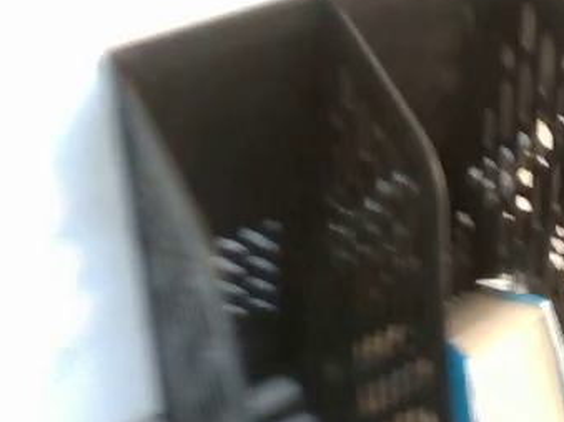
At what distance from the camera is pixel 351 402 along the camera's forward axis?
50.8 centimetres

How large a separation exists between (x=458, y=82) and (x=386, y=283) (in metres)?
0.107

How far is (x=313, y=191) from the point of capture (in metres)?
0.450

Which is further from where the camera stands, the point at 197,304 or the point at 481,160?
the point at 481,160

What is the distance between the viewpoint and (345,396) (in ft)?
1.688

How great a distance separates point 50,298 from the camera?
45.8cm

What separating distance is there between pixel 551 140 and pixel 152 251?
0.180 m

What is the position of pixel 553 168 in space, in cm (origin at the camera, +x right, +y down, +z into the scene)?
(12.1, -1.9, 44.4)

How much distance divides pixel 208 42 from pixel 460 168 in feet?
0.553

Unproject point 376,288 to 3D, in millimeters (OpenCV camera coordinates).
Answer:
(40, 33, 424)

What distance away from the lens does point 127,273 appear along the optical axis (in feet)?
1.551

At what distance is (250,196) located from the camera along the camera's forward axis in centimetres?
45.7

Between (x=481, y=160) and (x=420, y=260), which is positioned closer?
(x=420, y=260)

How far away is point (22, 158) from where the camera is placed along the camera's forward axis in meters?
0.387

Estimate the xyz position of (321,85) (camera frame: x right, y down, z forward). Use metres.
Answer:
(0.016, -0.051, 0.408)

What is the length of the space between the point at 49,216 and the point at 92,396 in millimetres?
152

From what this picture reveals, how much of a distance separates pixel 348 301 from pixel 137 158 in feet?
0.434

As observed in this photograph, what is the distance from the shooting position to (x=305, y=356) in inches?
21.75

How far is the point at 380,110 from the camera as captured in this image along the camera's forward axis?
36.0cm

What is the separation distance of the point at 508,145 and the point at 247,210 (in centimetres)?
12.6
